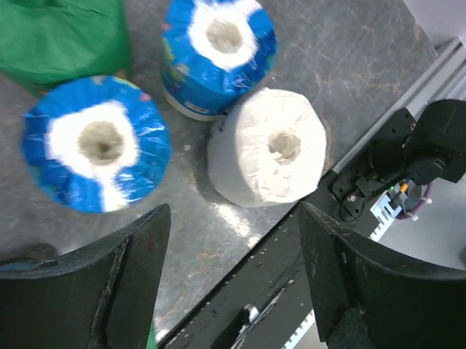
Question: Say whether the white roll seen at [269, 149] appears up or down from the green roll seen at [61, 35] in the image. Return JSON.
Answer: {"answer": "down"}

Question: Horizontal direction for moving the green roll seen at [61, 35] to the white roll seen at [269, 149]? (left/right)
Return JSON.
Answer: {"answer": "right"}

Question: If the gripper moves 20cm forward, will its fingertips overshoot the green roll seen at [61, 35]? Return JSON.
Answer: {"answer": true}

